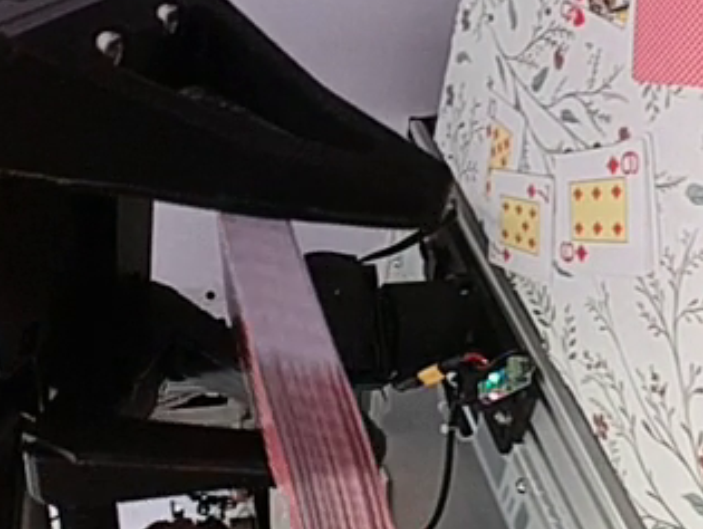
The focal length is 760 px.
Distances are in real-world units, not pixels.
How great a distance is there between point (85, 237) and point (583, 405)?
30.6 centimetres

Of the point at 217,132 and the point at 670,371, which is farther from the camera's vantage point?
the point at 670,371

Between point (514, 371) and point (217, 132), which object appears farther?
point (514, 371)

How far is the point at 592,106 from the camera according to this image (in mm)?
368

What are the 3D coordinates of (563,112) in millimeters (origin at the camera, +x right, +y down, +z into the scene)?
(115, -83, 398)

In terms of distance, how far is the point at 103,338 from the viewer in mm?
179

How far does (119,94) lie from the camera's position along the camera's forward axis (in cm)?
11.2

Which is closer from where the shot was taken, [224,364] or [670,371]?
[224,364]

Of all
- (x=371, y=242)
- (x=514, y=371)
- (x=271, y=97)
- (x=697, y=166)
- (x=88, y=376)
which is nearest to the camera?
(x=271, y=97)

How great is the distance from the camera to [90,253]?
6.54 inches

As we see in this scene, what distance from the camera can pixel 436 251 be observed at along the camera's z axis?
22.91 inches

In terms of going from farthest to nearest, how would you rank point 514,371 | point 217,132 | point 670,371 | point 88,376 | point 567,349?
1. point 514,371
2. point 567,349
3. point 670,371
4. point 88,376
5. point 217,132

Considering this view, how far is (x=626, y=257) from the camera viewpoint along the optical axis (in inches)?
13.53

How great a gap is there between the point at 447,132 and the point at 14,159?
1.630 ft

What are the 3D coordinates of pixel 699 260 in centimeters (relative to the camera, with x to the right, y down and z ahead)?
(14.2, 0.0, 29.0)

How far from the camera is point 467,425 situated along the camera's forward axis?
567mm

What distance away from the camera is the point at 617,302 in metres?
0.356

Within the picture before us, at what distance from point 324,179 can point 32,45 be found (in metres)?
0.051

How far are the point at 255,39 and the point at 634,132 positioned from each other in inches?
9.47

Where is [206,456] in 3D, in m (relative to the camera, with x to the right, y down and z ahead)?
(-0.031, 0.041, 0.157)

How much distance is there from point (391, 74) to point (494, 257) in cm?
23.1

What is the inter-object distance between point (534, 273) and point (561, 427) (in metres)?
0.093

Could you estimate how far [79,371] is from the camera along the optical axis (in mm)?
169
